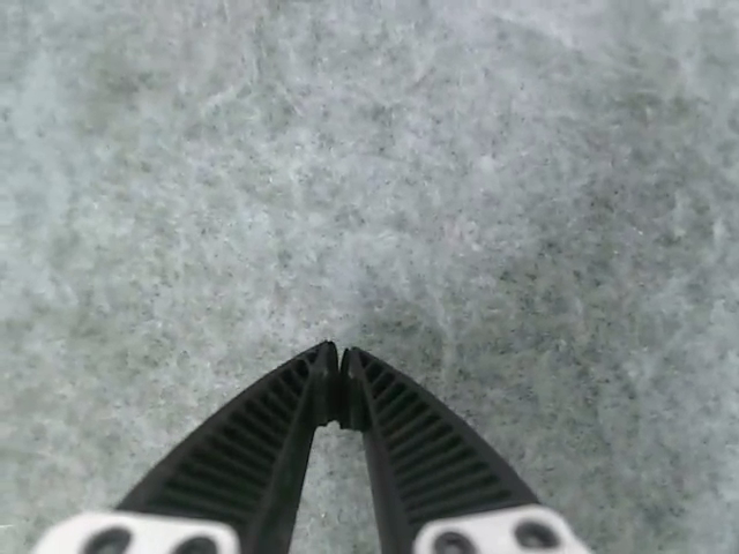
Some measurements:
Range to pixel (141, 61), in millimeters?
roughly 150 mm

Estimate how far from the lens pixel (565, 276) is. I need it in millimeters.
roughly 146 mm

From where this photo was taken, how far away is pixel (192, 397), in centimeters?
roughly 14.0 cm

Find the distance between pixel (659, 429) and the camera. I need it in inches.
roughly 5.6 in

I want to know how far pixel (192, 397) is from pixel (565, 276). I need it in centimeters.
roughly 10.7 cm

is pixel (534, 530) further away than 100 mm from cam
no

